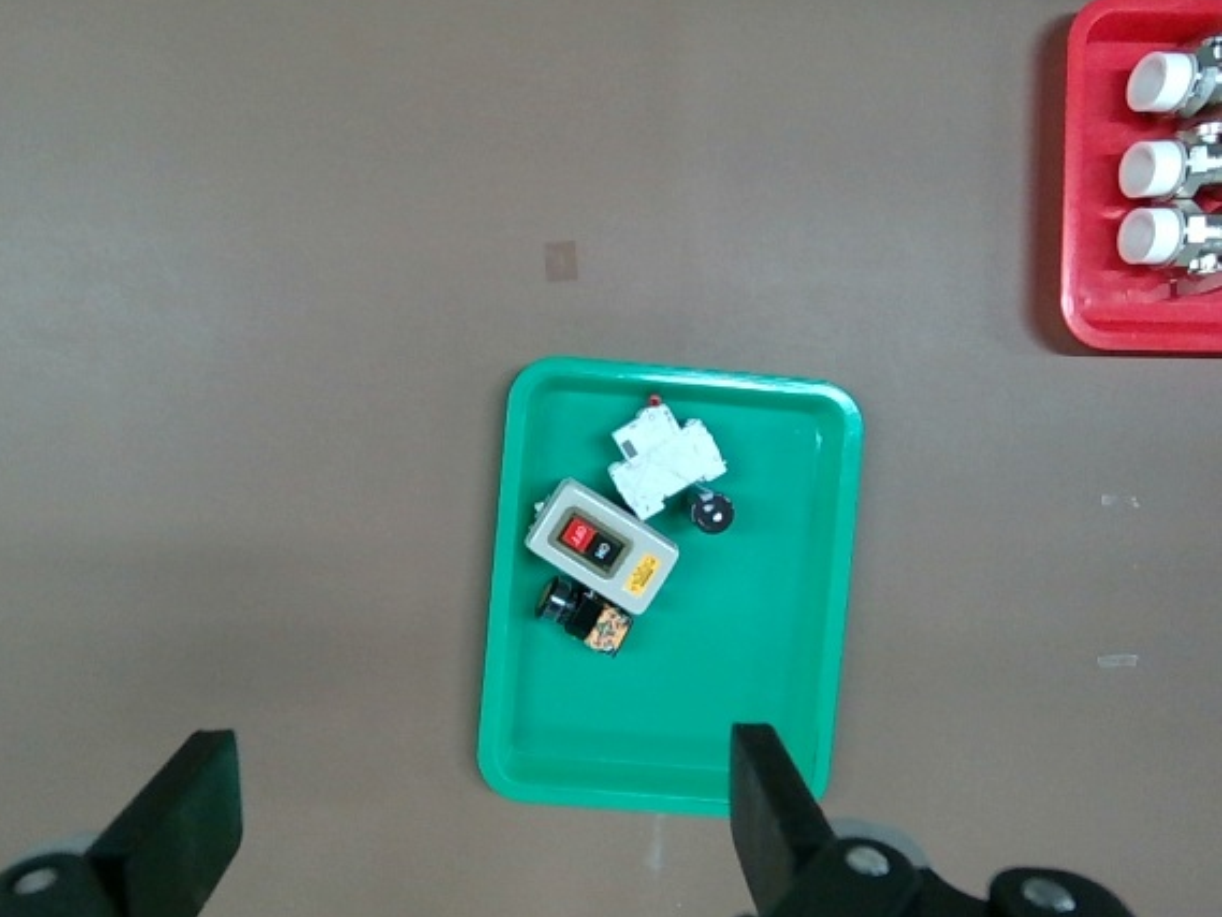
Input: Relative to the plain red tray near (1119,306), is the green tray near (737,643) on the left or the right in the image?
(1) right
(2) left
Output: 2
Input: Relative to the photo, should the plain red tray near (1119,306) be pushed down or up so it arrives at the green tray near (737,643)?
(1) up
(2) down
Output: 2
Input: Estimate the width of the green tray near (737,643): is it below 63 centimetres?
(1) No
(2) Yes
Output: 2
